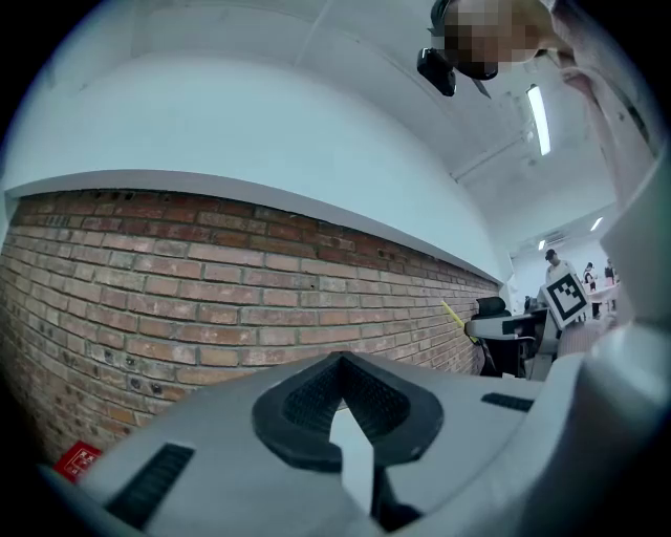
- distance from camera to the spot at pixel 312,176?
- 47.4 cm
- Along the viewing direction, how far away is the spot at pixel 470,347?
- 100.6 cm
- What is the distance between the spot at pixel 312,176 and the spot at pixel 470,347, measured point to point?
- 161.8 cm
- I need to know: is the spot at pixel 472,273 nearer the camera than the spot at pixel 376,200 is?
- No
